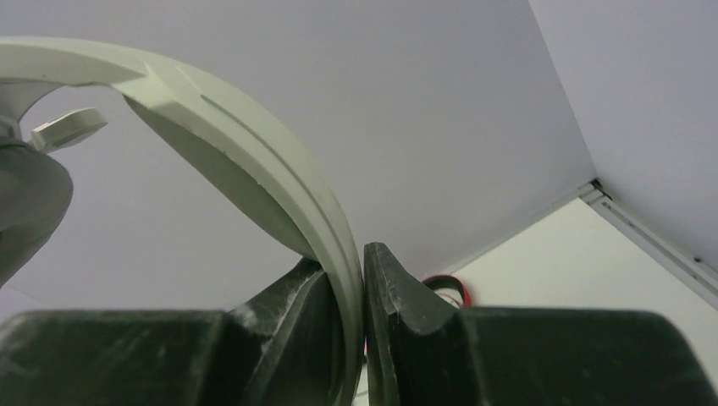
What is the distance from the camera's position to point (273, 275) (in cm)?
85.4

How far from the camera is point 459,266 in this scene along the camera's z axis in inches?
36.07

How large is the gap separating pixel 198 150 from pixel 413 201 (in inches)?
29.09

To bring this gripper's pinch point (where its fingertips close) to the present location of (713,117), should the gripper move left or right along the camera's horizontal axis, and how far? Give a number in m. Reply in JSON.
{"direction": "right", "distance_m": 0.403}

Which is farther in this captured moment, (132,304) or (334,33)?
(132,304)

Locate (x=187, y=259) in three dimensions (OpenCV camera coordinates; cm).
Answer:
(-37.0, 12.5, 80.3)

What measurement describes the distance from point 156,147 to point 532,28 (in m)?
0.721

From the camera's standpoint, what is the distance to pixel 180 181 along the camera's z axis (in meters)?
0.711

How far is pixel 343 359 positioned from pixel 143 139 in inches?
27.20

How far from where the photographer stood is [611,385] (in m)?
0.029

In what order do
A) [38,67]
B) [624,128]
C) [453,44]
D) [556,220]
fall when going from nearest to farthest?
[38,67], [624,128], [453,44], [556,220]

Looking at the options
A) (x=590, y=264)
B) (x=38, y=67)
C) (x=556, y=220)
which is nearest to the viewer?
(x=38, y=67)

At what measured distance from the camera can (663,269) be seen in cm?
63.1

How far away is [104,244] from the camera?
75.9 cm

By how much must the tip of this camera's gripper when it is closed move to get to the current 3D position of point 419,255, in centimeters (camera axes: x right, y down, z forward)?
(15.8, 11.0, 75.0)

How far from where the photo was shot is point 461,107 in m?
0.719

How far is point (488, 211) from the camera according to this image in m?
0.857

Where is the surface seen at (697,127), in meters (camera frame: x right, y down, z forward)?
(0.409, -0.090, 0.436)

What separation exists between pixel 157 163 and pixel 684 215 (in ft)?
2.958

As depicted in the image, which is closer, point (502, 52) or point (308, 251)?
point (308, 251)

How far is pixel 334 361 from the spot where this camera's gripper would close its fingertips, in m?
0.051

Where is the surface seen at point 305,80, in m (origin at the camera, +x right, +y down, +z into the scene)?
(-0.091, -0.217, 0.653)

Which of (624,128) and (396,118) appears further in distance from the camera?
(396,118)

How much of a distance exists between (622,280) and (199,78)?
0.787 m

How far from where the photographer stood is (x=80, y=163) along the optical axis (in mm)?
668

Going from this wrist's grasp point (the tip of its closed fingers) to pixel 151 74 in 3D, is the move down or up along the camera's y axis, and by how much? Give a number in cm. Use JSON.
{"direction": "up", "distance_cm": 5.0}

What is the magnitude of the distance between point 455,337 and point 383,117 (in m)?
0.696
